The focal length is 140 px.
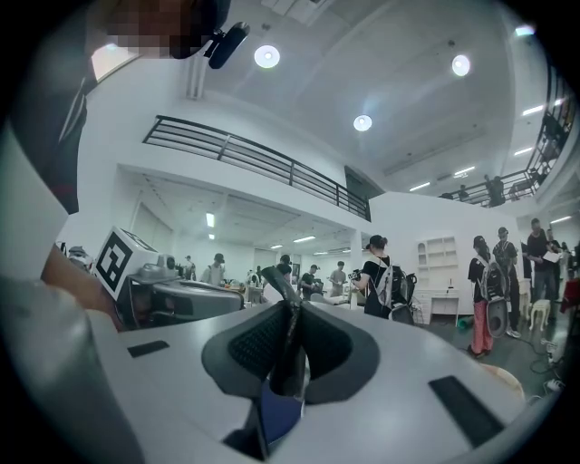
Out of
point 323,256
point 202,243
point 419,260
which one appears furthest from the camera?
point 323,256

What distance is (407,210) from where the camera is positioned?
3605 mm

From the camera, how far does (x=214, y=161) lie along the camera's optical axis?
2.213m

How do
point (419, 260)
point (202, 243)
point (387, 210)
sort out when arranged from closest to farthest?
point (419, 260)
point (387, 210)
point (202, 243)

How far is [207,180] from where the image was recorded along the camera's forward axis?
84.49 inches

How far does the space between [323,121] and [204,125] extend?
355.2 cm

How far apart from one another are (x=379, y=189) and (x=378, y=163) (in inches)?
54.27

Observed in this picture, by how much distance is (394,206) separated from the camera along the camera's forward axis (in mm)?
4024

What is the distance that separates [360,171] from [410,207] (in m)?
2.862

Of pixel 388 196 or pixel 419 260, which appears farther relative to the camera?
pixel 388 196

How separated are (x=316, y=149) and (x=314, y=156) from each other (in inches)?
16.51

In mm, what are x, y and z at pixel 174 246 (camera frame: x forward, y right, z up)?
(5567, -5915, -547)

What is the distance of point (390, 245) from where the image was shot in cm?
390.6

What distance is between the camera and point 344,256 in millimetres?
7696

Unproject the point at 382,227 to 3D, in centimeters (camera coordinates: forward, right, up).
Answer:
(430.5, 313.1, 31.4)

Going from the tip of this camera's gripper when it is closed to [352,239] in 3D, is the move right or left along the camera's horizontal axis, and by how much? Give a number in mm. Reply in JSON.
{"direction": "right", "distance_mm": 1894}

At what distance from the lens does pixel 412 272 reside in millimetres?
3034

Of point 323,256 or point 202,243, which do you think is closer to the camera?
point 202,243

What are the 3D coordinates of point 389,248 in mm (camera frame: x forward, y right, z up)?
(3904, 3096, -414)

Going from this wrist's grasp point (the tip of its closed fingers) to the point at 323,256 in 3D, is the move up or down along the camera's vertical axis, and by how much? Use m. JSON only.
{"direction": "down", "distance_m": 1.227}

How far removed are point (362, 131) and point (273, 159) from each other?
4283mm

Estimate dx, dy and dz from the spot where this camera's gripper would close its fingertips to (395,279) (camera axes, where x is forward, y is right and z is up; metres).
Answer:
(1.128, 1.100, -0.414)

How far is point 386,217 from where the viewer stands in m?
4.227

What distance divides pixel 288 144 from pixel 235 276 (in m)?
6.623

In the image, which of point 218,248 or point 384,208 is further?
point 218,248

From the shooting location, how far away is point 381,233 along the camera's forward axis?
168.54 inches

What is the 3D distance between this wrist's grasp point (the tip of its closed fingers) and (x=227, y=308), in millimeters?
84
